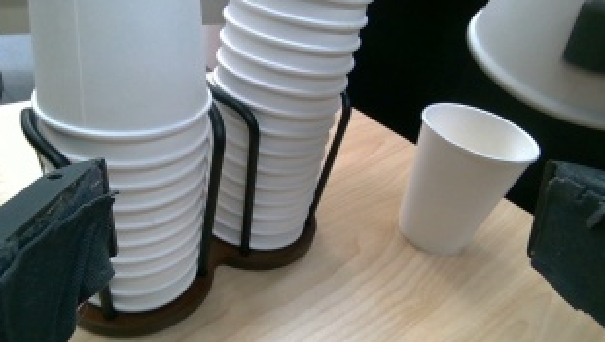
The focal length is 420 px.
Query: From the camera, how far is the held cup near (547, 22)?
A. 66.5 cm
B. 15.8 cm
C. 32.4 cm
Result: B
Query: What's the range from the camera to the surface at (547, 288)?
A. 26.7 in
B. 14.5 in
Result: B
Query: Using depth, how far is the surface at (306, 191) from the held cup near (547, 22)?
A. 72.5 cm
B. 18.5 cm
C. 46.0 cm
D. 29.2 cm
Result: B
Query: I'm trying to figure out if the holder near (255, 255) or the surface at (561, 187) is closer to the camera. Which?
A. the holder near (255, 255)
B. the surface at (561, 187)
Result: B
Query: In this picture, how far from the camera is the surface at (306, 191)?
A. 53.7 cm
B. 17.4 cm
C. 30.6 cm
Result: C
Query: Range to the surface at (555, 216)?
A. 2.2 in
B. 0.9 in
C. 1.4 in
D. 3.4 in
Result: D
